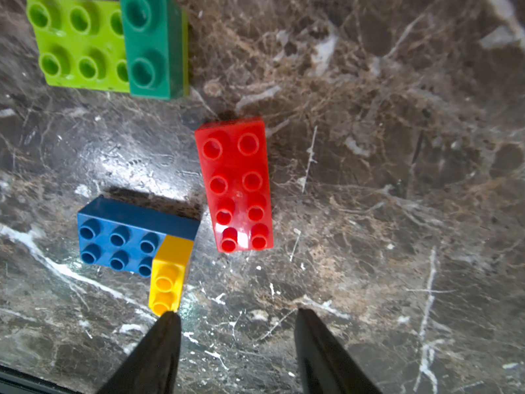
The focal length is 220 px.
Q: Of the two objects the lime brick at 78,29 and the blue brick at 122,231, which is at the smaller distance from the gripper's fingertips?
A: blue brick
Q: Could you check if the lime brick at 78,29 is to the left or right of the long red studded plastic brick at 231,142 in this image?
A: left
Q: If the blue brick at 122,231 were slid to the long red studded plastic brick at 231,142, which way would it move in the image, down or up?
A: up
